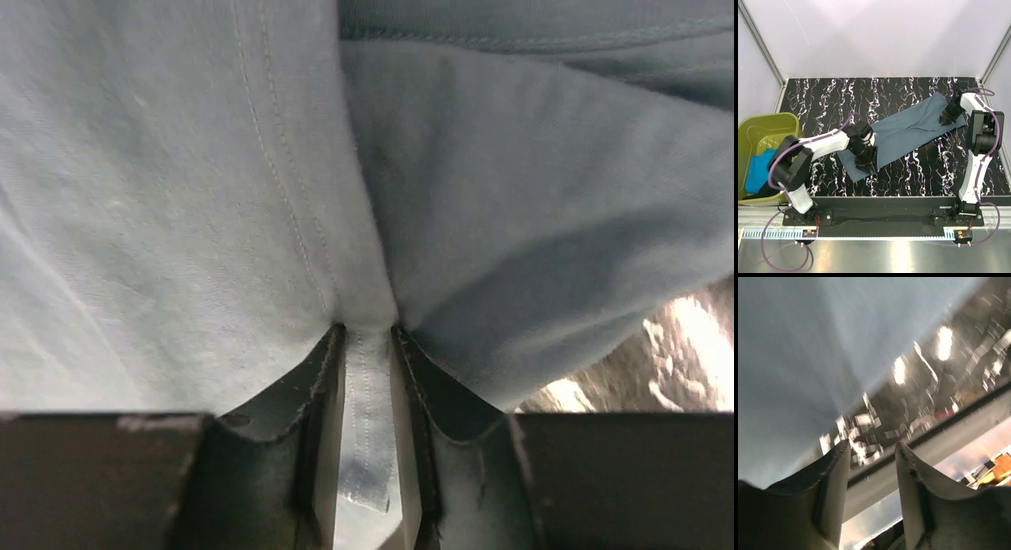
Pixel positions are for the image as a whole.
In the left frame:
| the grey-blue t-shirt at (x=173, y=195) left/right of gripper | Left. |
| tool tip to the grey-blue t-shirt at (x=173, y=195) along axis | 0.025 meters. |
